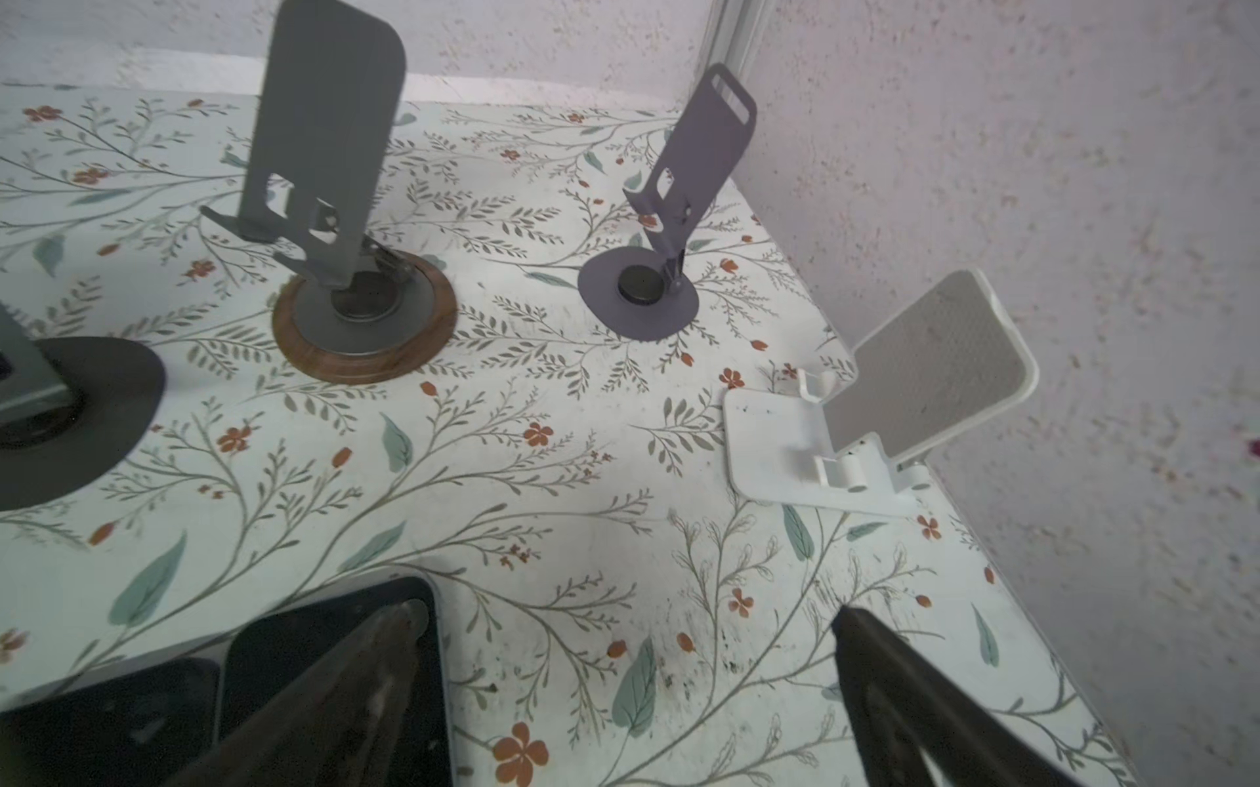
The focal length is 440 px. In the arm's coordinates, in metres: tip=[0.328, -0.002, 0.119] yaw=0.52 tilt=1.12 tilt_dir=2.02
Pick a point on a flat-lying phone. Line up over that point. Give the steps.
Flat-lying phone: pixel (272, 648)
Spot straight below the gripper: (582, 682)
Offset right in the image ≈ -0.113 m
Offset up in the image ≈ 0.008 m
Image right, in the arm's axes = (cos(yaw), sin(yaw)) = (cos(0.52), sin(0.52)) = (0.868, 0.497)
Image up, in the arm's axes = (-sin(yaw), cos(yaw)) = (-0.497, 0.868)
Move = offset right × image right + offset up × image up = -0.113 × (0.868, 0.497) + 0.008 × (-0.497, 0.868) = (-0.102, -0.049) m
Goal = tip + move = (0.328, -0.002) + (-0.102, -0.049) = (0.226, -0.051) m
Length of the move = √((-0.102)² + (-0.049)²) = 0.113 m
Already lined up (within 0.02 m)? 0.113 ≥ 0.02, so no
